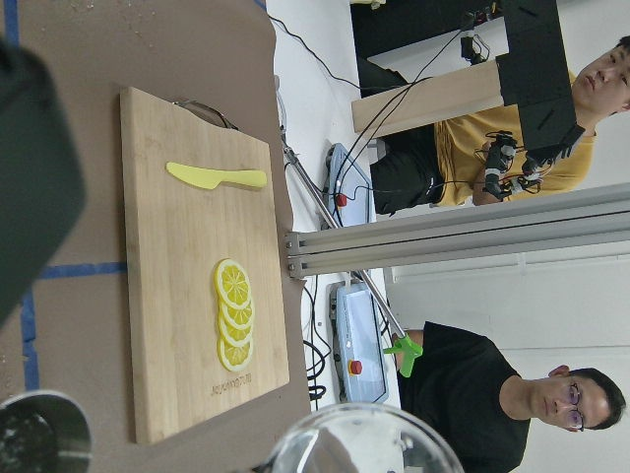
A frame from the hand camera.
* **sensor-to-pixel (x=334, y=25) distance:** 4 feet.
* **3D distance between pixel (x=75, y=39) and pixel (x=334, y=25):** 3 feet.
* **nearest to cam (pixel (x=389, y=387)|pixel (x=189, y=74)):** Pixel (x=189, y=74).
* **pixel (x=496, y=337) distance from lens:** 8 feet.
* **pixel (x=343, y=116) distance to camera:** 4 feet.
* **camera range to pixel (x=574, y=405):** 4 feet.
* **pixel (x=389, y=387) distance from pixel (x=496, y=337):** 4 feet.
